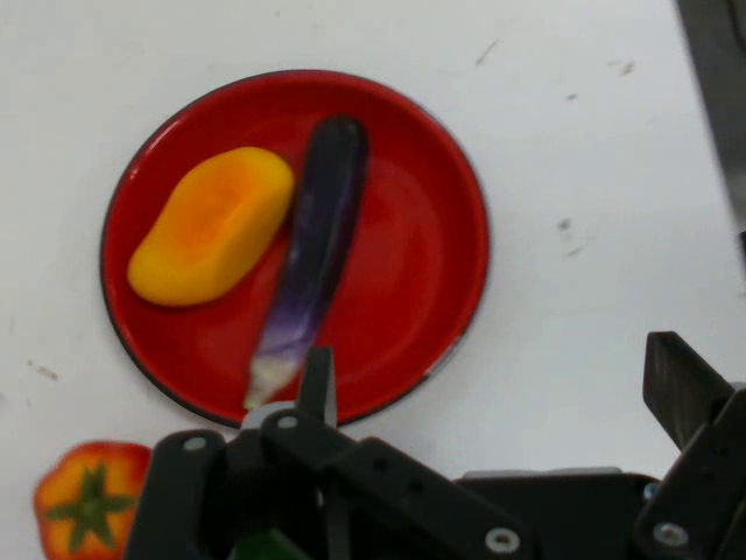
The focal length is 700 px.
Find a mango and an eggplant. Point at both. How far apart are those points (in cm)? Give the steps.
Mango: at (210, 225), depth ≈ 41.5 cm
Eggplant: at (312, 258), depth ≈ 42.1 cm
Gap in the image plane ≈ 6.3 cm
Depth gap = 42.1 − 41.5 = 0.6 cm
Total distance = √(gap in the image plane² + depth gap²) = √(6.3² + 0.6²) = 6.3 cm
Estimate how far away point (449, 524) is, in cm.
9.7
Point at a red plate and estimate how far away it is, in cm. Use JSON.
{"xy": [408, 267], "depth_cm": 44.7}
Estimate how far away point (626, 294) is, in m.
0.436
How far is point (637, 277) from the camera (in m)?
0.440
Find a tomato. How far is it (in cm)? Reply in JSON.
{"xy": [91, 496], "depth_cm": 36.2}
